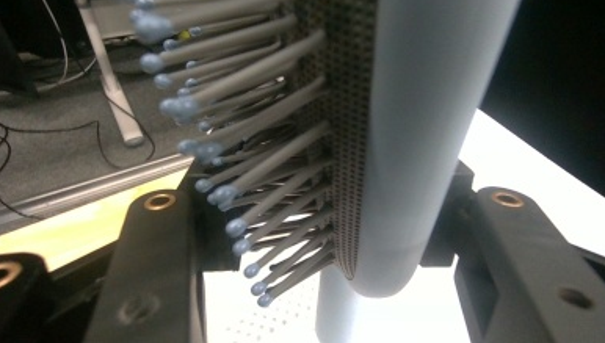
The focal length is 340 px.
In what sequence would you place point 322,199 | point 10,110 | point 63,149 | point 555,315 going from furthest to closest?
point 10,110, point 63,149, point 322,199, point 555,315

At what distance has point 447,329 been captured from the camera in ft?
0.958

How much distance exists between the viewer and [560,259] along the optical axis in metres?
0.062

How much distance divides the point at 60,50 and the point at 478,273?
1.679 meters

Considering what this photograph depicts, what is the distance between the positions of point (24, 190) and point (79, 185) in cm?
16.9

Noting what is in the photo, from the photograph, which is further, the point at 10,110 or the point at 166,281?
the point at 10,110

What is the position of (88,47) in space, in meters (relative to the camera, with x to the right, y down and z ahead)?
(-0.927, -0.537, 1.436)

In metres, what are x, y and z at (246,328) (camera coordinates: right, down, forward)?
(-0.044, 0.124, 0.269)

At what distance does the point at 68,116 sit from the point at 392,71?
1.586 metres

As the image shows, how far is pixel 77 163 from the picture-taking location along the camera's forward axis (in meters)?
1.169

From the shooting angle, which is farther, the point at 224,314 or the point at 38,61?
the point at 38,61

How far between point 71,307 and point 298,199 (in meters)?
0.050

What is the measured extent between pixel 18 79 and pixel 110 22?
0.397 m

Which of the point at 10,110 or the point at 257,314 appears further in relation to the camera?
the point at 10,110

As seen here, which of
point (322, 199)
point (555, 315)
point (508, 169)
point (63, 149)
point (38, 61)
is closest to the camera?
point (555, 315)

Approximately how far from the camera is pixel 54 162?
1.164m

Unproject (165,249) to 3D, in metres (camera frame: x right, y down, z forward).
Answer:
(-0.026, 0.015, 0.064)

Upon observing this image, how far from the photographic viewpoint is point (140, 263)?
6.1cm

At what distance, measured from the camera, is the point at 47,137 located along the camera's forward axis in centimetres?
123.3

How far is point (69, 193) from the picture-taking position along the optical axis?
1.079 m

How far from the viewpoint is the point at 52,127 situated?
126.7 centimetres

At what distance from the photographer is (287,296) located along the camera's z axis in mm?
289
